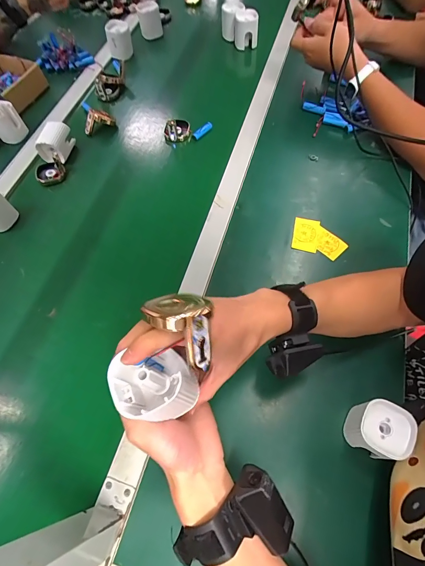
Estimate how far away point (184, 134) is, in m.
0.648
